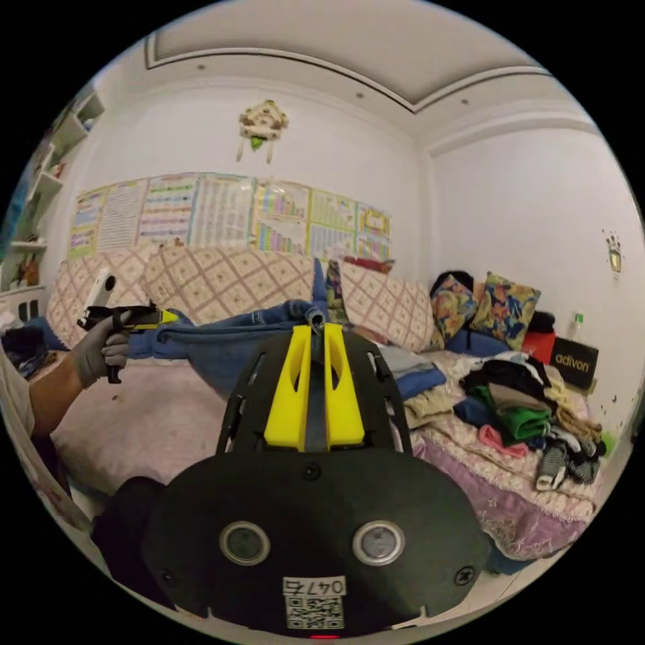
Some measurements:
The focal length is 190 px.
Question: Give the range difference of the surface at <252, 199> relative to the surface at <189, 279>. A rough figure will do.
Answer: 37 cm.

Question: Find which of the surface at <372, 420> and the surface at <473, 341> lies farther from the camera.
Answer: The surface at <473, 341>.

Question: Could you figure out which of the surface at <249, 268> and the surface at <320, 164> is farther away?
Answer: The surface at <320, 164>.

